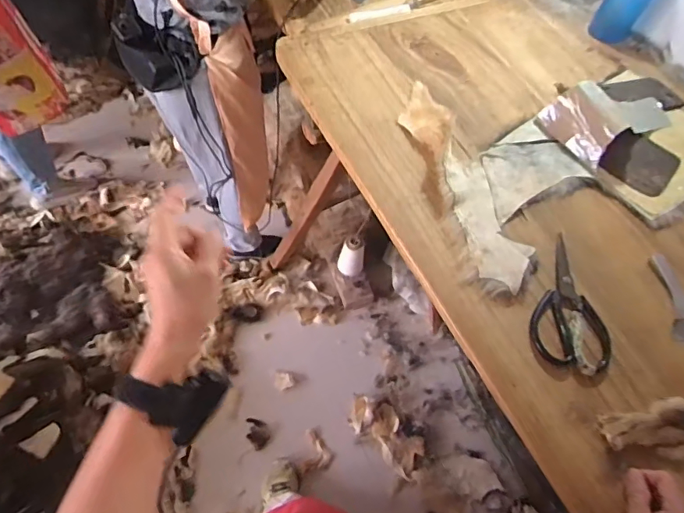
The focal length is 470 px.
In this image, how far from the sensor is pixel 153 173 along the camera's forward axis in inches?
77.39

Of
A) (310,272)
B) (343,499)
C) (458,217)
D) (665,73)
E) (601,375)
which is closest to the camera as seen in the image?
(601,375)

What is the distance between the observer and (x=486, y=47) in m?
0.980

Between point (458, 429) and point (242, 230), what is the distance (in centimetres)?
96.0

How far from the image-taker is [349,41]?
93.9 centimetres

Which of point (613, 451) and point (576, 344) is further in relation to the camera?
point (576, 344)

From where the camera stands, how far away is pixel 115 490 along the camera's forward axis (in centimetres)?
38.0

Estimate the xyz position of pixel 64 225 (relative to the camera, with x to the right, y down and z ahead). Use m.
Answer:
(-1.047, -0.116, 1.813)

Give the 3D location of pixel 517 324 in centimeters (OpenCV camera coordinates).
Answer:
(24.8, 9.6, 66.0)

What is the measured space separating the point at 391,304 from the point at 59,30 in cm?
200.4

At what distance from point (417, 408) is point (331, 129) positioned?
1.056 metres

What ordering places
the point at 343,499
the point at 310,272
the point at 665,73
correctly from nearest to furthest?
the point at 665,73 < the point at 343,499 < the point at 310,272

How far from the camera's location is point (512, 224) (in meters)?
0.768

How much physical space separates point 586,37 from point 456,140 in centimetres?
48.8

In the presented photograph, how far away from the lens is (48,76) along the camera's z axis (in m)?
1.514

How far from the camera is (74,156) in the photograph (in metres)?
1.983

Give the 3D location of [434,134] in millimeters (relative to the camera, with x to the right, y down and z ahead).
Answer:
(158, -207, 801)

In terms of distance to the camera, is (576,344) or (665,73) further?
(665,73)

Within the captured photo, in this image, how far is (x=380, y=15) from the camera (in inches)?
39.41

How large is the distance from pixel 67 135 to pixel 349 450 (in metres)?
1.717

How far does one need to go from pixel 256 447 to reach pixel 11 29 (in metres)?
1.391

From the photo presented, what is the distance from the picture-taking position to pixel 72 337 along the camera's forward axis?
1557 mm

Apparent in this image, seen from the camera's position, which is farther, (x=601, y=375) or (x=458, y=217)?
(x=458, y=217)
